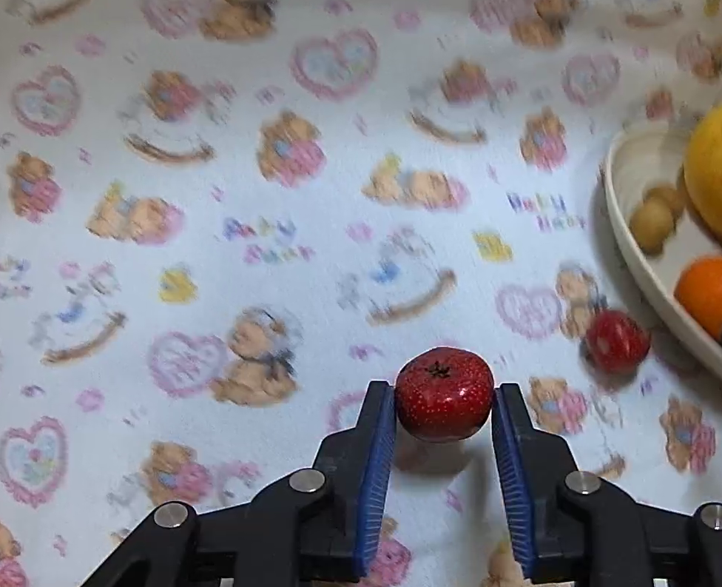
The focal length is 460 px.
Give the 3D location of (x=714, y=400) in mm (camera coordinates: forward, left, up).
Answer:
(146, -147, -48)

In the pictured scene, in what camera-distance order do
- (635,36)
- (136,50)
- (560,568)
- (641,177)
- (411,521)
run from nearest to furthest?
(560,568) < (411,521) < (136,50) < (635,36) < (641,177)

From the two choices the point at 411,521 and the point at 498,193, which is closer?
the point at 411,521

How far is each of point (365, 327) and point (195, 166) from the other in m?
0.107

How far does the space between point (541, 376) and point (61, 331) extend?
0.187m

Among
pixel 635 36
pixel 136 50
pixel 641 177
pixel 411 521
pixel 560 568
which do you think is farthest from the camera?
pixel 641 177

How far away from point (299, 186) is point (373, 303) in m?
0.068

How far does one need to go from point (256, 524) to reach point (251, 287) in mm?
111

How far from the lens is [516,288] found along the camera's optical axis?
0.177m

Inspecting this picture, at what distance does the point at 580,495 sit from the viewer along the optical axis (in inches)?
2.74

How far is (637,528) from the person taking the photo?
0.059m

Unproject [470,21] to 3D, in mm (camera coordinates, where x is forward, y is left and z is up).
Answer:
(163, -42, 115)

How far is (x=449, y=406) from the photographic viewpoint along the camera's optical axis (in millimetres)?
112

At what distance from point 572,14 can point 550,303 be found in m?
0.134

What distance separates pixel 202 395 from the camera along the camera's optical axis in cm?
14.4

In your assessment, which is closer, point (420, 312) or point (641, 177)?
point (420, 312)

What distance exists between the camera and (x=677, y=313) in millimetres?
139

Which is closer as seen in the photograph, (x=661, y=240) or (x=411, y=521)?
(x=411, y=521)

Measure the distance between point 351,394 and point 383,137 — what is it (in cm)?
12.0

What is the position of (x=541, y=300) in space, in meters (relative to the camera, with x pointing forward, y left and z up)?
(0.174, -0.073, -0.003)

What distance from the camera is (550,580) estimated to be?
6.4cm

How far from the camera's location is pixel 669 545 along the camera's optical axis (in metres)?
0.058

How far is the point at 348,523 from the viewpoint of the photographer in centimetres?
7.4
